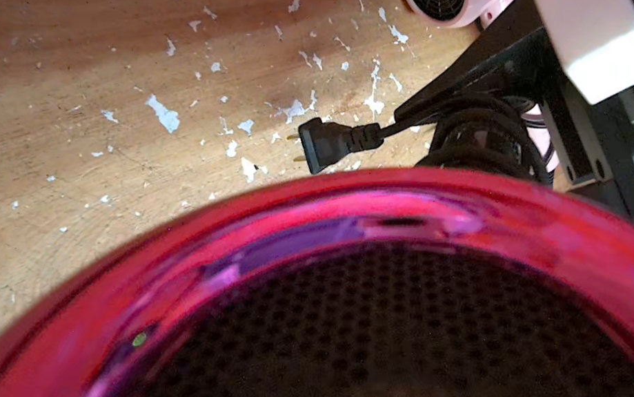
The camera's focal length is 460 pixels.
How far away does the point at x=107, y=102 sit from the point where this was shot? Roughly is fine.
It's roughly 244 millimetres from the lens.
How far away does the point at x=10, y=278 sit from the point where this was shot? Roughly is fine.
It's roughly 231 millimetres from the lens.
How far away does the point at x=214, y=119 sit from the point where this was shot? Roughly is fine.
It's roughly 271 millimetres from the lens.
How far away does the point at x=626, y=6 sit from the point where this was shot? Roughly is fine.
It's roughly 97 millimetres from the lens.
